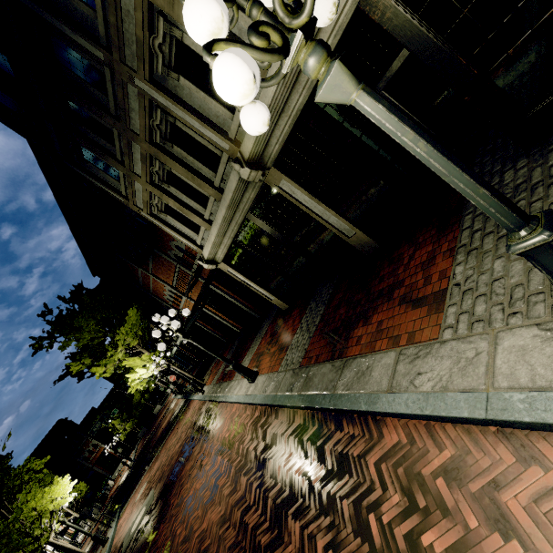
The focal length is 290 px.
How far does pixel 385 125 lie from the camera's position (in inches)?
76.2

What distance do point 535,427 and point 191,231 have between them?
9.74m

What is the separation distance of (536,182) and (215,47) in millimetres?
4021

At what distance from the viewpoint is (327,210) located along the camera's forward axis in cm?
655

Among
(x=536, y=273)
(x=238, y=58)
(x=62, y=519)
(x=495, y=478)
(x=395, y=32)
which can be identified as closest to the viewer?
(x=238, y=58)

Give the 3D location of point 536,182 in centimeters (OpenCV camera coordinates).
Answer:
(315, -113, 359)

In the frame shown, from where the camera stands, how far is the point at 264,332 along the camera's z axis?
11.9m

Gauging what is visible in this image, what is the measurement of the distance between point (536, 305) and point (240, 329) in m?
17.3

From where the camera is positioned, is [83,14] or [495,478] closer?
[495,478]

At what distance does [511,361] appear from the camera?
254 centimetres

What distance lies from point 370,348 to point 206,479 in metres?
6.64

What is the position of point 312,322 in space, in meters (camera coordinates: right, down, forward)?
(0.93, 1.23, 7.62)

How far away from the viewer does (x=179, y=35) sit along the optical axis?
510 centimetres

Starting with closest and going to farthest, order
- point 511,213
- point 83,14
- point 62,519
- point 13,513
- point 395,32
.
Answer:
point 511,213 < point 395,32 < point 83,14 < point 13,513 < point 62,519

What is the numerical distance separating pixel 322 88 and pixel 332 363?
4.50m

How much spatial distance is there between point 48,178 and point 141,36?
11456 mm

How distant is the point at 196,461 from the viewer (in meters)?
10.0

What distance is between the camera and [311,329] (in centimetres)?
740

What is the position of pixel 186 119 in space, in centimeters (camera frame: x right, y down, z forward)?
(-193, -333, 628)

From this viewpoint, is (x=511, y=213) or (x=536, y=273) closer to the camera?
(x=511, y=213)

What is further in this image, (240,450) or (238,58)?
(240,450)

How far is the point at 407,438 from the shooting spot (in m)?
3.16

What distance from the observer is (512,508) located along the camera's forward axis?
2.05m
